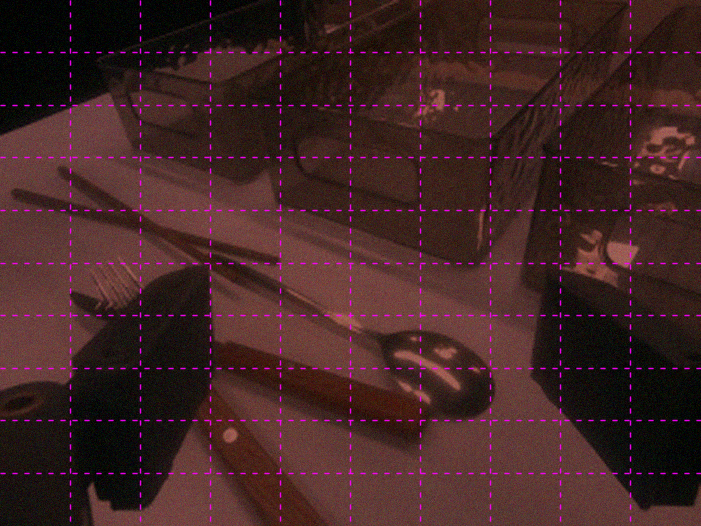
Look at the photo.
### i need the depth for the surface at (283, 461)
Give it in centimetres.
Roughly 18.7 cm from the viewpoint.

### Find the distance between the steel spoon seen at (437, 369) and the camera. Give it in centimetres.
Roughly 21.3 cm.

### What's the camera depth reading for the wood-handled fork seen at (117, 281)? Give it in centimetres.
That's 27.9 cm.

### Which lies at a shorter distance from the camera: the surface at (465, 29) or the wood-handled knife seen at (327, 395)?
I'd say the wood-handled knife seen at (327, 395).

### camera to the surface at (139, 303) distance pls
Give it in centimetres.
The depth is 8.0 cm.

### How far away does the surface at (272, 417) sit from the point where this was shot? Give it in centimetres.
Depth: 20.3 cm.

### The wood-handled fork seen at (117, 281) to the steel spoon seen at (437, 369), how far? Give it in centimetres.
Close to 19.4 cm.

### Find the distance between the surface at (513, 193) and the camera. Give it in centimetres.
Somewhere near 27.3 cm.

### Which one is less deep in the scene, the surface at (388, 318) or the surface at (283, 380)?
That's the surface at (283, 380).

